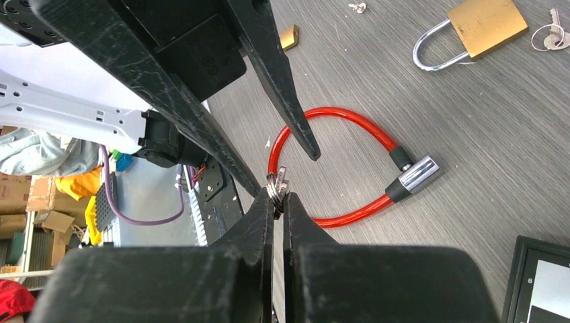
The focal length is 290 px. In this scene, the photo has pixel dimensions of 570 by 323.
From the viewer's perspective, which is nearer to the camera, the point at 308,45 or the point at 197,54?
the point at 197,54

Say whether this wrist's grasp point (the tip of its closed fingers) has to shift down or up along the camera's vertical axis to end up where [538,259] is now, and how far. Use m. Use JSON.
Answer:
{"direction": "down", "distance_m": 0.061}

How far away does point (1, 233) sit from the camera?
302.0 centimetres

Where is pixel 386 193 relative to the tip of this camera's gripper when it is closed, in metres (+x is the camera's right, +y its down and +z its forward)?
(0.116, 0.018, 0.179)

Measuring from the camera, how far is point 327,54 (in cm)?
44.2

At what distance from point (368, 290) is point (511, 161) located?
31.3 centimetres

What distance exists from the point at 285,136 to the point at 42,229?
12.009ft

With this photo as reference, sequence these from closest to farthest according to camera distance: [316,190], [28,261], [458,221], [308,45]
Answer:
1. [458,221]
2. [316,190]
3. [308,45]
4. [28,261]

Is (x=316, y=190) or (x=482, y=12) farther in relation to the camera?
(x=316, y=190)

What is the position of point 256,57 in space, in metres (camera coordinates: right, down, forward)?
(-0.014, -0.049, 0.137)

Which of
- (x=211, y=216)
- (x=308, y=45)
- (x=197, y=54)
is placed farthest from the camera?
(x=211, y=216)

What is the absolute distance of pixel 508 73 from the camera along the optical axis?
0.935 ft

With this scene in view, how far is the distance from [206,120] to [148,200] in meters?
0.68

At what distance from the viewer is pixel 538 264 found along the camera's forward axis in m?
0.23

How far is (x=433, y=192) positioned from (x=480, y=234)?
5.7 cm

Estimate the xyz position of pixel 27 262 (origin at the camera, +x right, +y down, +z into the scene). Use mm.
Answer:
(-2571, 993, 2854)

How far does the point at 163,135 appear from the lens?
19.38 inches

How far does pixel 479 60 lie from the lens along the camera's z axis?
0.998 feet

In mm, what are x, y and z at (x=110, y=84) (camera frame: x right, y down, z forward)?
(-469, -208, 768)

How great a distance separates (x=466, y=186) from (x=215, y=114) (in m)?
0.48

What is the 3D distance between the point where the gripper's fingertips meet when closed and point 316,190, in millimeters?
262

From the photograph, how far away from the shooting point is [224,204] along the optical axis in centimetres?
52.8

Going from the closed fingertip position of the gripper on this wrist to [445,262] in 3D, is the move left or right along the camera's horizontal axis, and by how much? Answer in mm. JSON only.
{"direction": "right", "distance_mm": 22}

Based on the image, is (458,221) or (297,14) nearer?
(458,221)

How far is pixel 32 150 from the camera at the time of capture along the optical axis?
5.037 ft

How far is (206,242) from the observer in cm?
54.1

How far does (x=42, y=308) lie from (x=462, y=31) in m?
0.38
